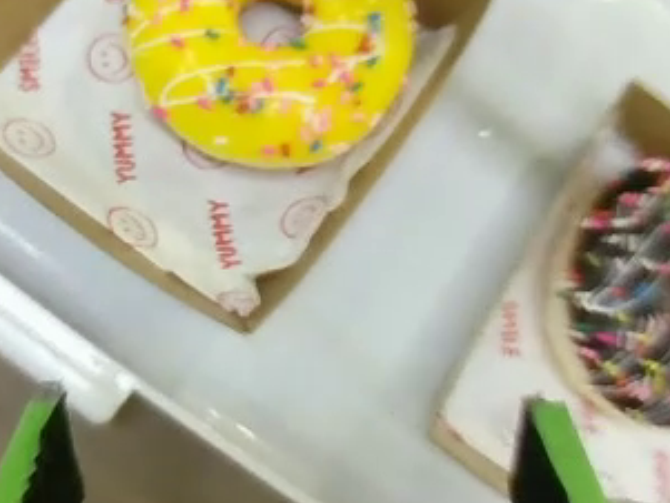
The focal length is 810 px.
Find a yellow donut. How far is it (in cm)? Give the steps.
Location: (274, 107)
Edges: (127, 28), (412, 28)
Size in pixels = 412 - 127 = 285 px
True size ≈ 9.1 cm
Distance = focal length × true size / size in pixels = 810 × 9.1 / 285 = 25.9 cm
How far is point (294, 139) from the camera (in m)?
0.24
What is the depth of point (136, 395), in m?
0.26
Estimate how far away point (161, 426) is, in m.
0.26
